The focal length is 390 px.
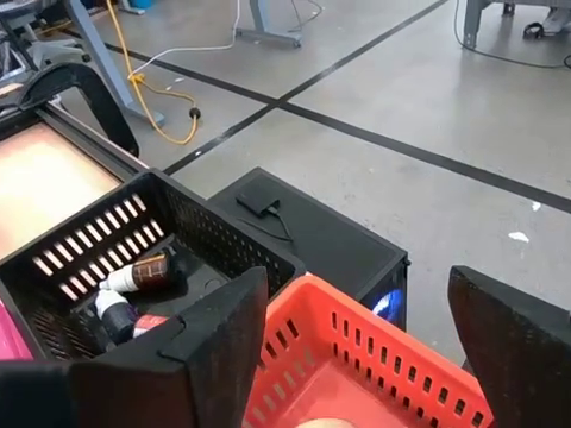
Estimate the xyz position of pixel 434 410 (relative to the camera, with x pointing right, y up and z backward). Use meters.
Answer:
(0.062, -0.082, -0.154)

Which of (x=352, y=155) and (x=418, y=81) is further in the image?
(x=418, y=81)

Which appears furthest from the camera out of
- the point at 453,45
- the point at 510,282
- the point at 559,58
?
the point at 453,45

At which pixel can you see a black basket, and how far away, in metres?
(115,257), 0.276 metres

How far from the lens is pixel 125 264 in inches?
11.06

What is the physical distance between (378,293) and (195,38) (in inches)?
127.48

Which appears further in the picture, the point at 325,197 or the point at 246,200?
the point at 325,197

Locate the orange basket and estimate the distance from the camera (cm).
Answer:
[377, 356], 16.9 cm

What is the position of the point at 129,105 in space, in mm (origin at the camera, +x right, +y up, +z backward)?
(-956, 669, -2456)

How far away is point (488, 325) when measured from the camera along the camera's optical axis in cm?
8.1

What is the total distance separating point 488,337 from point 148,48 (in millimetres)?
3797

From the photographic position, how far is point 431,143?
5.479ft

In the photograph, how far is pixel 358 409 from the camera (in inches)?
7.13

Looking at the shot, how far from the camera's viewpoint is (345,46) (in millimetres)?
2594

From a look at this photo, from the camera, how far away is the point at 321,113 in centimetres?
204.0

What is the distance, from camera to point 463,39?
2.330 metres

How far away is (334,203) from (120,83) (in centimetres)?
163.9

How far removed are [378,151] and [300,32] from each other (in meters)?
1.696

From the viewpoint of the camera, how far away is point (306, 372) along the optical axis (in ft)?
0.629
